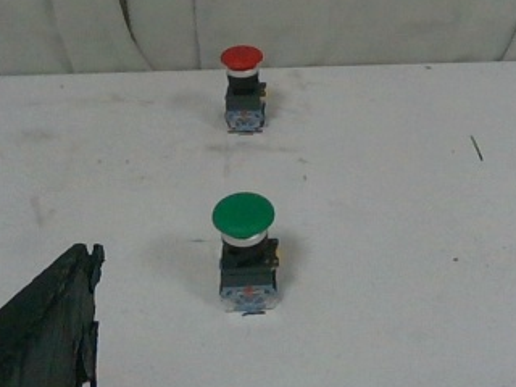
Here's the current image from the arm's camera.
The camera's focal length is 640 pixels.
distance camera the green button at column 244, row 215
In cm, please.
Roughly 39.0 cm from the viewpoint.
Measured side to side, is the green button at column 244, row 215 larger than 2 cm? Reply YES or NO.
YES
